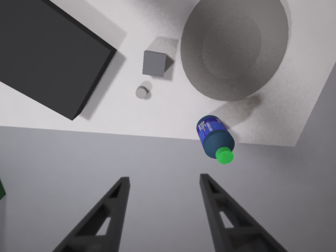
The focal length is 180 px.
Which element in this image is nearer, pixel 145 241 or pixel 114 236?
pixel 114 236

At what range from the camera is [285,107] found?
16.66 inches

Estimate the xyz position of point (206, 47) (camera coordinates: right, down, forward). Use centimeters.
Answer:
(7.8, -15.8, 35.9)

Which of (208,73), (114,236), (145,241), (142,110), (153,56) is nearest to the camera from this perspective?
(114,236)

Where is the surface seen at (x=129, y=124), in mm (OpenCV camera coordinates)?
(-93, -3, 431)

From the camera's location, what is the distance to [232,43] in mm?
356

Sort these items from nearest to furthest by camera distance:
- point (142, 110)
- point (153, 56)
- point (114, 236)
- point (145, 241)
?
point (114, 236), point (153, 56), point (142, 110), point (145, 241)

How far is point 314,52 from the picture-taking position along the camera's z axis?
371 mm

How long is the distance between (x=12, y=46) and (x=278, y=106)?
1.787ft

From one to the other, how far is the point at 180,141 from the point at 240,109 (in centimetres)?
86.9

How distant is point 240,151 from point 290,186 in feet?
2.10

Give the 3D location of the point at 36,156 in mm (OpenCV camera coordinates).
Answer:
(-924, 220, 1293)

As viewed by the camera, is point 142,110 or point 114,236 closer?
point 114,236

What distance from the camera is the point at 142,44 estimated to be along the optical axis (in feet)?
1.17

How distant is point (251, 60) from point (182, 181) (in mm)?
1218

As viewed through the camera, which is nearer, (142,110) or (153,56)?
(153,56)

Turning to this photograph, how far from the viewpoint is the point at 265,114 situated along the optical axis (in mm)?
429

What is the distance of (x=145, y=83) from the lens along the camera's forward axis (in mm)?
390

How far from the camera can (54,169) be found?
52.96 inches

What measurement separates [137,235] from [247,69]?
71.99 inches

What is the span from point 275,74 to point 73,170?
1.42 meters

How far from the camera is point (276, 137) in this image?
0.46 m

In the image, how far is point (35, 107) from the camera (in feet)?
1.34
